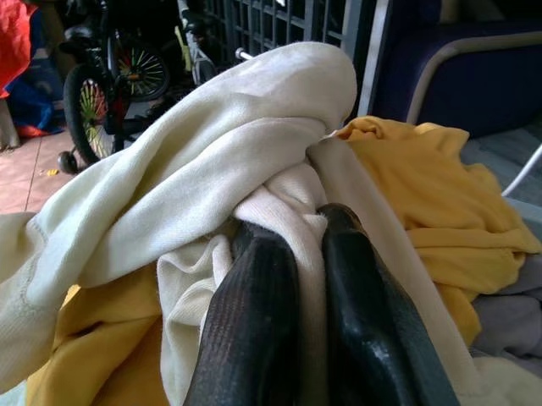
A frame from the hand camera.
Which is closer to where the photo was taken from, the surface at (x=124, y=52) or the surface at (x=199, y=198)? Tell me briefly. the surface at (x=199, y=198)
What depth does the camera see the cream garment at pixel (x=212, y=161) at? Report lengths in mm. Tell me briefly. Roughly 84 mm.
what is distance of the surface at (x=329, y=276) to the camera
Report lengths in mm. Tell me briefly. I'd estimate 66 mm.
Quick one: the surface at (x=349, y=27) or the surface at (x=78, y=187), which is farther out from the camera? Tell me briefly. The surface at (x=349, y=27), it's more distant.
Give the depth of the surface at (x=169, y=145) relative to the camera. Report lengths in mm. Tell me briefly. 97 mm.
